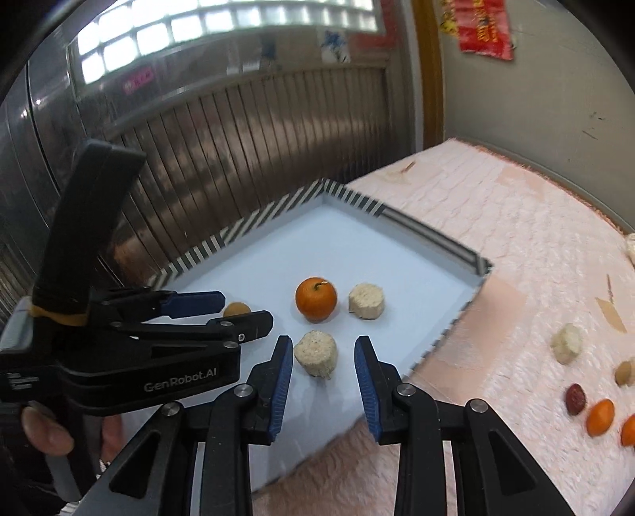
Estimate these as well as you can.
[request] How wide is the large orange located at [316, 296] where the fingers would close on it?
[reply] 3.2 centimetres.
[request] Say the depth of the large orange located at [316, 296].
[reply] 17.7 centimetres.
